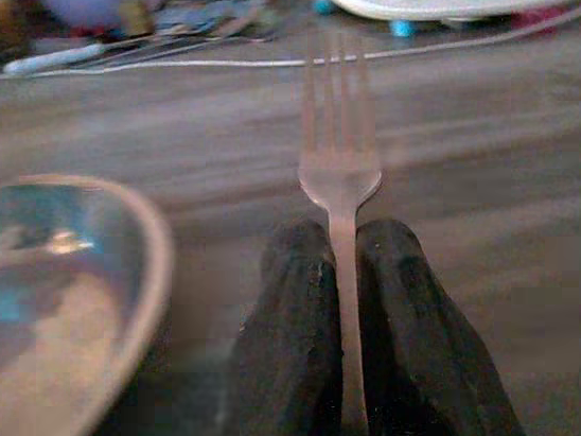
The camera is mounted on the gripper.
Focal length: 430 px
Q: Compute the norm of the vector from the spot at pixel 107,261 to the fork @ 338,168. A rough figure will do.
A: 9 cm
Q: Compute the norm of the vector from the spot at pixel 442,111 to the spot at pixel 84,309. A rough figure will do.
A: 20 cm
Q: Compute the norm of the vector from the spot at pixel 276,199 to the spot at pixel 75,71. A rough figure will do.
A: 29 cm
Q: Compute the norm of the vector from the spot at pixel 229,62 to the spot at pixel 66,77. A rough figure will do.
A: 14 cm
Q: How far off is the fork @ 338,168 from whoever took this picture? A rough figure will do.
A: 15 cm
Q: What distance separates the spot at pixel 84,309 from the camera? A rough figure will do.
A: 14 cm
